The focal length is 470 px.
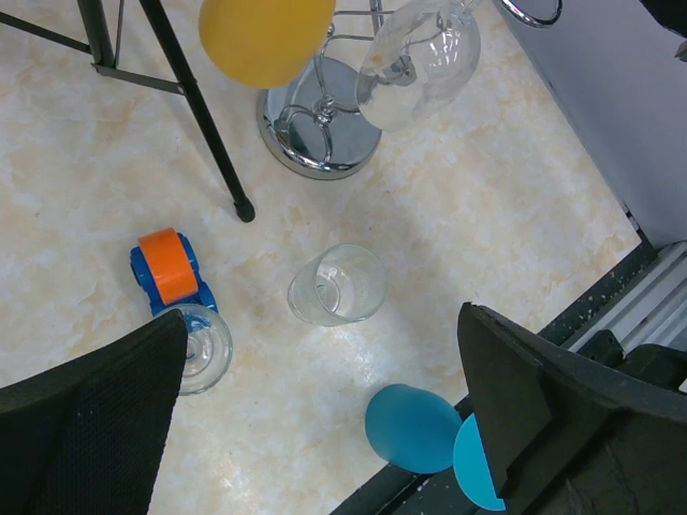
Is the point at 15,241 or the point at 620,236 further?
the point at 620,236

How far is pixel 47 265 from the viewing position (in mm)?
418

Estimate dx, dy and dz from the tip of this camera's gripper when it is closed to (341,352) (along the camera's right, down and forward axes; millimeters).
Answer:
(3, 82, 348)

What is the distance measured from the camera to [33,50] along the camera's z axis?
1.471 ft

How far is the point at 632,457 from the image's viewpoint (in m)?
0.068

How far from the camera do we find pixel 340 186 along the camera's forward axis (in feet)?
1.749

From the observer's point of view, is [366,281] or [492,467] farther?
[366,281]

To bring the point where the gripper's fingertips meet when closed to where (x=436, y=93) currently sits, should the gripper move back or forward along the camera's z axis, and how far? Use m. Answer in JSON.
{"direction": "forward", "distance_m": 0.156}

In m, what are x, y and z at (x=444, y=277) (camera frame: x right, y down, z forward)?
(0.120, 0.024, 0.556)

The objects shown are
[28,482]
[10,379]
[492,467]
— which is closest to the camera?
[28,482]

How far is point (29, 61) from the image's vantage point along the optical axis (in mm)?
445

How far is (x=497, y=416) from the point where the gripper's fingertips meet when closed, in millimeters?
58

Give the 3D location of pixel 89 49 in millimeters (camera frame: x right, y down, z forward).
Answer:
(-246, -201, 437)

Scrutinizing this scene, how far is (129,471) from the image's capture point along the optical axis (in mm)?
101

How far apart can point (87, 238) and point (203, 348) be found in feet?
0.523

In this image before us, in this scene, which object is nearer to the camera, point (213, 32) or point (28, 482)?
point (28, 482)

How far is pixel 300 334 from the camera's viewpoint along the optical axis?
48.5 cm

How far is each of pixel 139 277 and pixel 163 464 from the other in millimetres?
174

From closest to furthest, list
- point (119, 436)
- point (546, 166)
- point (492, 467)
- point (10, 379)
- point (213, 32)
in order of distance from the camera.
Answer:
point (119, 436) → point (492, 467) → point (213, 32) → point (10, 379) → point (546, 166)

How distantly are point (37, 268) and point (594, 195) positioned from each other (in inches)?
27.10

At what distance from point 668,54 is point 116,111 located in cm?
66.0

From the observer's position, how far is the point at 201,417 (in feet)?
1.438

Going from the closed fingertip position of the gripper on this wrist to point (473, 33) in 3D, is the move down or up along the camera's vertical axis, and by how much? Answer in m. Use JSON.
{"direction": "up", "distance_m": 0.162}

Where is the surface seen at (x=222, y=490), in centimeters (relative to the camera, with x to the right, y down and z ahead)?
(-11.4, 22.1, 43.3)

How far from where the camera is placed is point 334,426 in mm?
480

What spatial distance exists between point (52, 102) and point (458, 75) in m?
0.392

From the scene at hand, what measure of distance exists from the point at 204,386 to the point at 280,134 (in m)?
0.271
